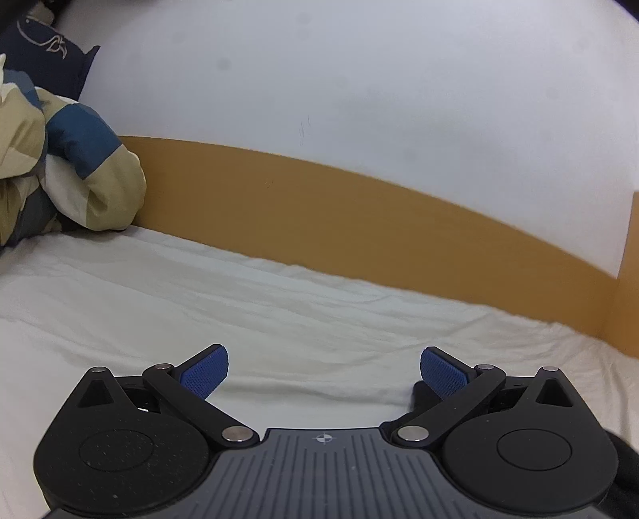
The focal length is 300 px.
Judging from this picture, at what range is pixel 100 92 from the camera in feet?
1.77

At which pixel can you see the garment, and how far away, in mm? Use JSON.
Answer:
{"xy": [417, 393], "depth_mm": 268}

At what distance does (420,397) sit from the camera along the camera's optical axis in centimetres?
26.3

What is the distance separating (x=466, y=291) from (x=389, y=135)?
0.40 metres

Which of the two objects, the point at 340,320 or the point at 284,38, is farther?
the point at 284,38

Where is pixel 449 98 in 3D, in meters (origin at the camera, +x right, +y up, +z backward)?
(0.290, 0.409, -0.567)

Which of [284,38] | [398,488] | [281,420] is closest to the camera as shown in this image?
[398,488]

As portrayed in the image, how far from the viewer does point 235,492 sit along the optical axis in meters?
0.04

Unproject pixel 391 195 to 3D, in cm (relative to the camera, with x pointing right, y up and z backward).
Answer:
(13.9, 16.2, -59.9)

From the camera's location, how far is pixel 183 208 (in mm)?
583

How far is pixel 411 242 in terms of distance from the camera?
0.62 metres

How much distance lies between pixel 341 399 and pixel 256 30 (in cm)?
76.2

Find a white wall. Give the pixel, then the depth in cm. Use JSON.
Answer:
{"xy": [360, 80], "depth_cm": 56.1}

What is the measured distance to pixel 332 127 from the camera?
1.940 feet

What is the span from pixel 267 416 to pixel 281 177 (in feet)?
1.62

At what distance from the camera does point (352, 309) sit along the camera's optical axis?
47.2 centimetres

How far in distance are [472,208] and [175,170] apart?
684 mm

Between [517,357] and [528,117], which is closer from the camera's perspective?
[517,357]

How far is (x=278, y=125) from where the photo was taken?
0.59m

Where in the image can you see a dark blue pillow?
[40,52]
